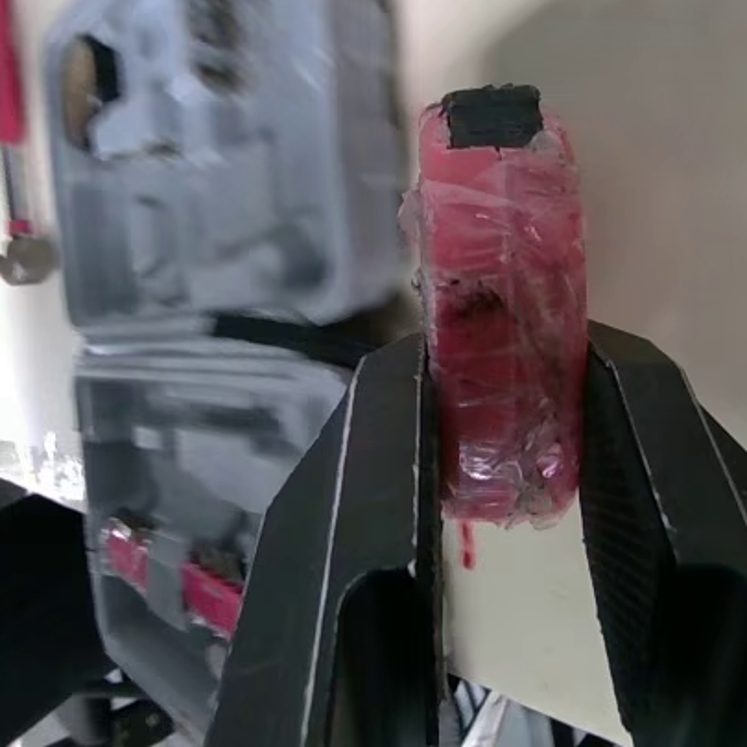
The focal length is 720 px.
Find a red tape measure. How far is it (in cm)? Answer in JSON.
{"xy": [500, 235], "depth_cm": 7.7}
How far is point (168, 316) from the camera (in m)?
0.224
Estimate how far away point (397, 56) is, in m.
0.156
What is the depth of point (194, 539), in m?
0.244
